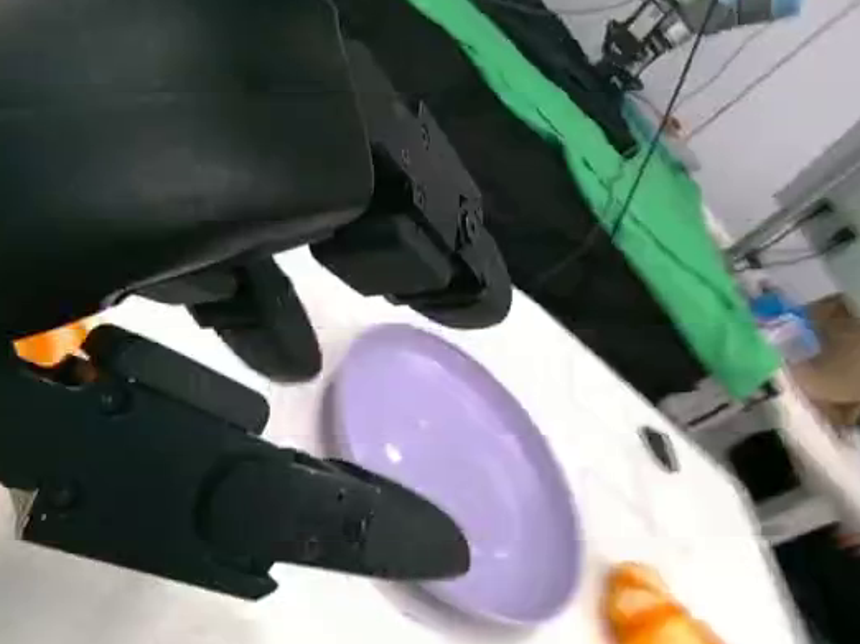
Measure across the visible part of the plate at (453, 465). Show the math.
Physical size ≈ 19.5 cm
Edges: (364, 331), (551, 617)
Size in pixels = √((551 - 364)² + (617 - 331)²) = 342 px
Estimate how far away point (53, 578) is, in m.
0.220
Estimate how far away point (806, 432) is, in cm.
101.8
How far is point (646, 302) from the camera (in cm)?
86.2
